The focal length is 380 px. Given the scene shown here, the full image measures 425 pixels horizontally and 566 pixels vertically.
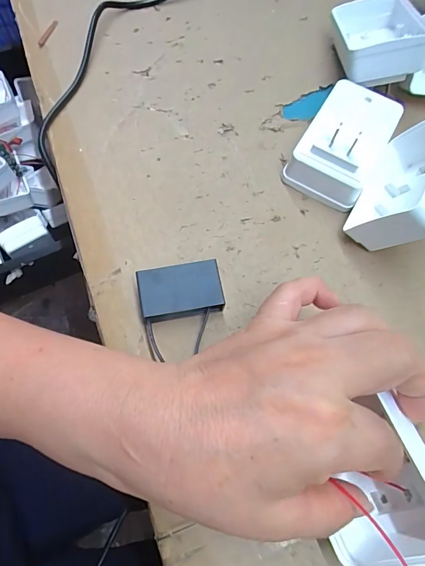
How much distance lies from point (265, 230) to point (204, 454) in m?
0.161

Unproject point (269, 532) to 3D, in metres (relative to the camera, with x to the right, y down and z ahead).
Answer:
(0.021, 0.092, 0.138)

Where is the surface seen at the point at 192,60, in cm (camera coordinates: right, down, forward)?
(-1.7, -18.4, 31.0)

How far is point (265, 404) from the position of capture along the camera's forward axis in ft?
0.434

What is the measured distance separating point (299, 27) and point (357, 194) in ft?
0.622

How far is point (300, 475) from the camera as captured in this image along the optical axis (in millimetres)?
126

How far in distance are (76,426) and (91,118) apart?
0.227 metres

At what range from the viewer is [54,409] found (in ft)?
0.484

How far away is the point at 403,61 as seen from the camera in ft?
0.858

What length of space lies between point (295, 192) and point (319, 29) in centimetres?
17.4

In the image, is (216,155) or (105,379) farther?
(216,155)

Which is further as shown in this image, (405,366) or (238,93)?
(238,93)

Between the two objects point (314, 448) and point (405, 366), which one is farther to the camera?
point (405, 366)

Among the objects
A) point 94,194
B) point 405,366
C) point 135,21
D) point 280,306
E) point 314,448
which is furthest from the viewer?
point 135,21

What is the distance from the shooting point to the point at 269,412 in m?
0.130

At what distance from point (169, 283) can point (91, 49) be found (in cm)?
21.5

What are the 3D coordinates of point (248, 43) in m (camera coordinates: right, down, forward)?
(0.030, -0.203, 0.319)

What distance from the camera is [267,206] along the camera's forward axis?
0.260 m

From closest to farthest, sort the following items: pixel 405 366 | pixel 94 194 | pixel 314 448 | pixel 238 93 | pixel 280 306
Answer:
pixel 314 448
pixel 405 366
pixel 280 306
pixel 94 194
pixel 238 93

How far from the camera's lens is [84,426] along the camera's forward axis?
0.474 ft

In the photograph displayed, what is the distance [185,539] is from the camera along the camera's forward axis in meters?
0.185

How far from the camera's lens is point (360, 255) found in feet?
0.819
